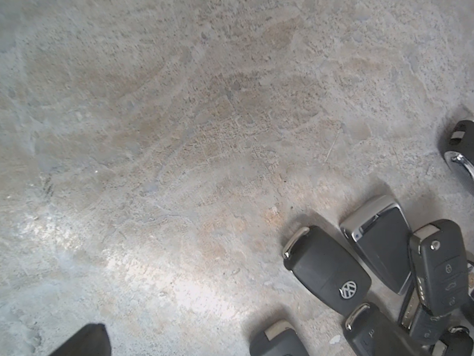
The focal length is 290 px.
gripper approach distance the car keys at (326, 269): 69 mm
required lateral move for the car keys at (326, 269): Right
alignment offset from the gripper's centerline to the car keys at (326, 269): 52 mm to the right and 41 mm down
